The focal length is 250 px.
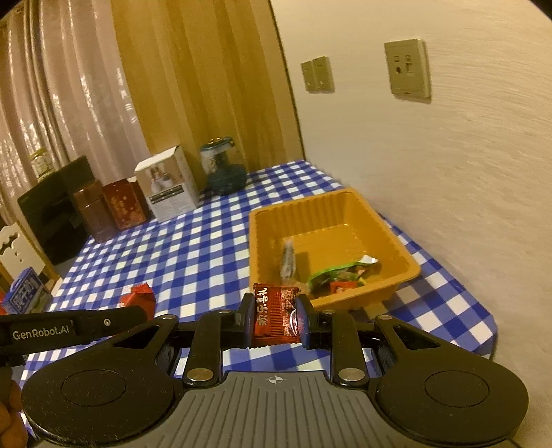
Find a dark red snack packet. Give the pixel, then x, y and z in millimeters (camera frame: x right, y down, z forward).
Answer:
(275,315), at (0, 40, 130)

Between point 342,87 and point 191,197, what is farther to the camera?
point 191,197

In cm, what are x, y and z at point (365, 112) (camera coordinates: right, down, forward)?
(17.2, -23.9, 42.6)

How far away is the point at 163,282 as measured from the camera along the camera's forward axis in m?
0.487

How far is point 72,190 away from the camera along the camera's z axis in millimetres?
817

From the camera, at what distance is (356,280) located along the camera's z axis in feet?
1.118

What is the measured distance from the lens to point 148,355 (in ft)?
0.201

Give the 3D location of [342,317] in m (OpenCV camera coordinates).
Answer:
(0.024, 0.029, 0.088)

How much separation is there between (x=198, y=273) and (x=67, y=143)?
1630mm

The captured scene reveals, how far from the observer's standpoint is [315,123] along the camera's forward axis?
683mm

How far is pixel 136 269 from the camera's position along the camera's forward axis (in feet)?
1.810

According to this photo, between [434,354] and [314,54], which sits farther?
[314,54]

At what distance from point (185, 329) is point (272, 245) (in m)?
0.410

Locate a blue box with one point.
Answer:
[24, 291]

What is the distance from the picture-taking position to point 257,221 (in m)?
0.475

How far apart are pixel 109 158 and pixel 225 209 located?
1.283 meters

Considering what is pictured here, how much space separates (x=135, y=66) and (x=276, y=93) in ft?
1.558

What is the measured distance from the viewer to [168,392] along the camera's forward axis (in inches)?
1.90

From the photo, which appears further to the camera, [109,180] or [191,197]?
[109,180]
